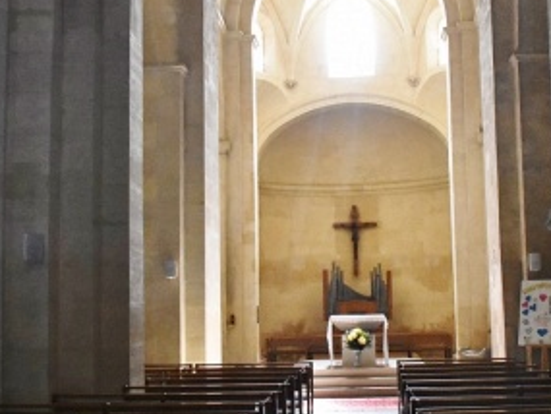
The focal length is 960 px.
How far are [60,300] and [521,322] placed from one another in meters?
5.93

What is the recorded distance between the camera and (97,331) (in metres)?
10.5

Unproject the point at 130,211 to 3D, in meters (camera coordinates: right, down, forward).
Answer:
(-1.61, 0.05, 10.79)

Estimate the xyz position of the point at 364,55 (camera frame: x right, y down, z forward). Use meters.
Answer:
(2.52, -4.29, 26.95)

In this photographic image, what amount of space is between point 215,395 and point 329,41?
19720 millimetres

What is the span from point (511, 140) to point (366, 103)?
11.8m

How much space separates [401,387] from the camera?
1051 centimetres

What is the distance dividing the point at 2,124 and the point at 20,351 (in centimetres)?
232

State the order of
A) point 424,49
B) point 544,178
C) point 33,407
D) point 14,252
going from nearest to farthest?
point 33,407 < point 14,252 < point 544,178 < point 424,49

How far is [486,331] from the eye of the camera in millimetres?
18951

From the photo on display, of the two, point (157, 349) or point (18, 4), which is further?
point (157, 349)

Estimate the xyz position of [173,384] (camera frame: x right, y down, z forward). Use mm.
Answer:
(-1101, 1912, 10466)

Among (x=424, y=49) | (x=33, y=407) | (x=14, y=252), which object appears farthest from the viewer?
(x=424, y=49)

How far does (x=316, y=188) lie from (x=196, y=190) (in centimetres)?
1229

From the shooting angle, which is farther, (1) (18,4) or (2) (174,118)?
(2) (174,118)

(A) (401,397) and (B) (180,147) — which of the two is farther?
(B) (180,147)

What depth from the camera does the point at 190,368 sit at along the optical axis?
12.3m

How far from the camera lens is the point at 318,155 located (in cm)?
2786

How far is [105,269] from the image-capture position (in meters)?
10.6

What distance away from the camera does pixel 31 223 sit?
10031 millimetres

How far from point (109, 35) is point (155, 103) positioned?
4.44m

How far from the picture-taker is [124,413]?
7.46m

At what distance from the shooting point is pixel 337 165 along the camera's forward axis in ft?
91.3
